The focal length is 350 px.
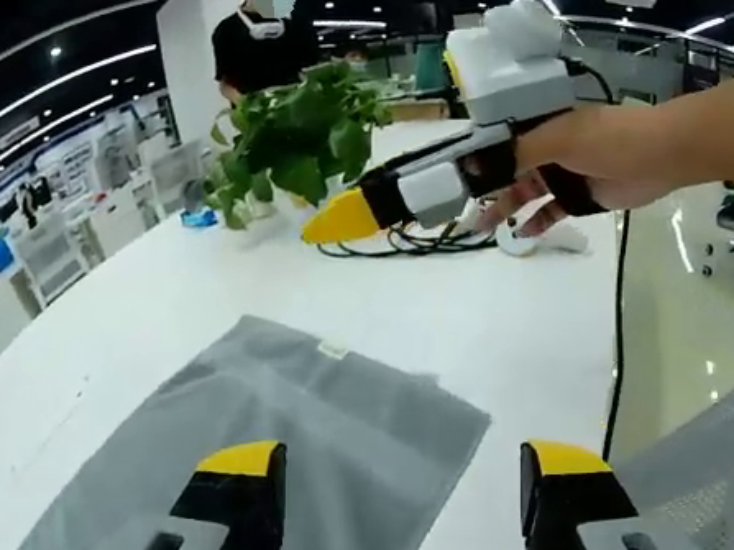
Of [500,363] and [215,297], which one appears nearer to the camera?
[500,363]

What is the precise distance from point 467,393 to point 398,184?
200 mm

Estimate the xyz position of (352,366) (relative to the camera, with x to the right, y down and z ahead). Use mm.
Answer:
(-16, 93, 346)

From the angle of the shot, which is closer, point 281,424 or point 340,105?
point 281,424

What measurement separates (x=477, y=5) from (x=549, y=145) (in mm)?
6612

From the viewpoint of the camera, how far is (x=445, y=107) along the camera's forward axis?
1.85 m

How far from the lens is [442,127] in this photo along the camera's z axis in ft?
4.64

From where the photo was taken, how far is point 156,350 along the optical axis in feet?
1.41

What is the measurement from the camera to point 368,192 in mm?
191

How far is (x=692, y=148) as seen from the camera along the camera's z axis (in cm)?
10.8

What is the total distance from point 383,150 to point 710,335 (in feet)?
6.37

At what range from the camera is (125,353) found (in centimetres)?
43.8

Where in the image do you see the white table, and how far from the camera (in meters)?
(462, 316), 0.376 meters

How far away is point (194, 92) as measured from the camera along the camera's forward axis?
9.601 feet

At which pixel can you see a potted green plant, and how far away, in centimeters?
(298, 135), 54.9 centimeters

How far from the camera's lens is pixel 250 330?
42.9 cm

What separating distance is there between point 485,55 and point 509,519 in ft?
0.97

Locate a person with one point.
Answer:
(265, 36)

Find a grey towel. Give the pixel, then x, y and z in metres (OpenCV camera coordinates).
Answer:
[347,430], at (-0.020, 0.134, 0.281)

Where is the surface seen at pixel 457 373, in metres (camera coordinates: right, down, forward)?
(0.083, 0.093, 0.311)

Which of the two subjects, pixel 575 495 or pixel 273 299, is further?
pixel 273 299
